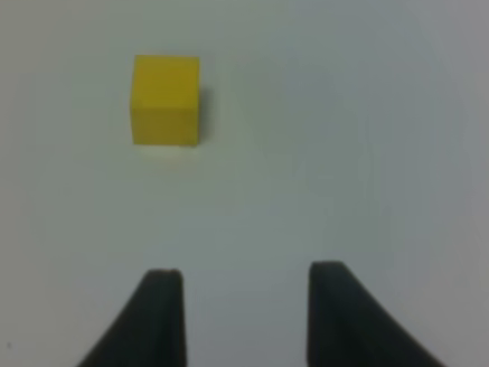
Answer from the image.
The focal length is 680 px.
left/right shift for the yellow cube at (x=166, y=81) ... 2.4 cm left
end effector to the yellow cube at (x=166, y=81) axial ... 28.2 cm
